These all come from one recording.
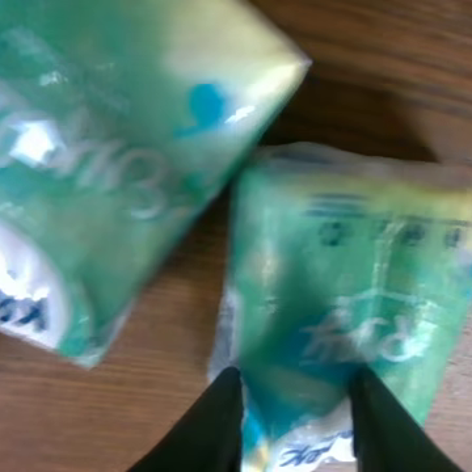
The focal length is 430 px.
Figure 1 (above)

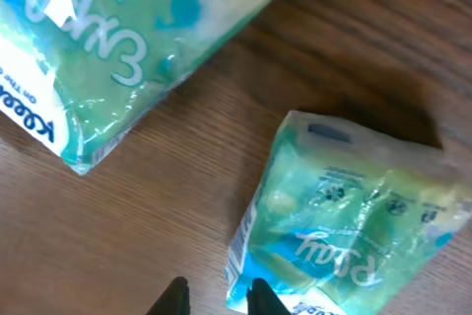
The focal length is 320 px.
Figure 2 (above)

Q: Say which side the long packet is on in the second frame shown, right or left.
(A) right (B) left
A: A
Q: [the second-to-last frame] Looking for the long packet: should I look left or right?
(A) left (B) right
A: A
